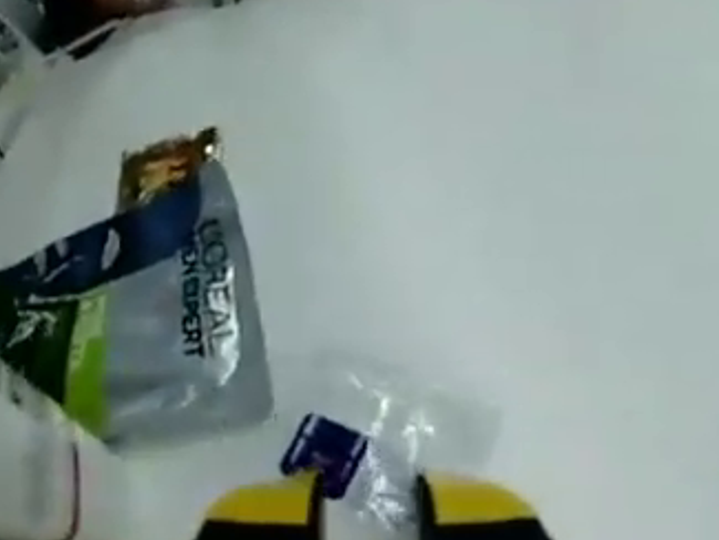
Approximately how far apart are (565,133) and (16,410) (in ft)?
0.825

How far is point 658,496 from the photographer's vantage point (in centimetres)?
10.5

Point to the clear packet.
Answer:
[377, 430]

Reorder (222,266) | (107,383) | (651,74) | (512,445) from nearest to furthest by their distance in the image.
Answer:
(512,445)
(107,383)
(222,266)
(651,74)

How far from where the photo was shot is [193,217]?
0.198 metres

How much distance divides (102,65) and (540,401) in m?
0.466

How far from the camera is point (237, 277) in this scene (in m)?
0.177

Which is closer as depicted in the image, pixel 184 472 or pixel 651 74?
pixel 184 472

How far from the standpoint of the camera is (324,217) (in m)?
0.195

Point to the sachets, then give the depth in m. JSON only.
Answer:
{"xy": [124, 304], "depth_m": 0.173}

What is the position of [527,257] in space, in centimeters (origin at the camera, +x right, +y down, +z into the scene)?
(6.4, -0.5, 16.9)

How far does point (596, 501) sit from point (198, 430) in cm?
12.4

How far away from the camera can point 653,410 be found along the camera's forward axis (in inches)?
4.84

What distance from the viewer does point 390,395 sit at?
14.0 cm

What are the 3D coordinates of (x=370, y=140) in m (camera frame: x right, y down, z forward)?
(0.005, -0.065, 0.228)

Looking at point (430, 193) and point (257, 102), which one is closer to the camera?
point (430, 193)

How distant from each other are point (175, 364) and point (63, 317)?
0.219 ft

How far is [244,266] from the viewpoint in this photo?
0.181 metres

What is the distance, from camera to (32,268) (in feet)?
0.643
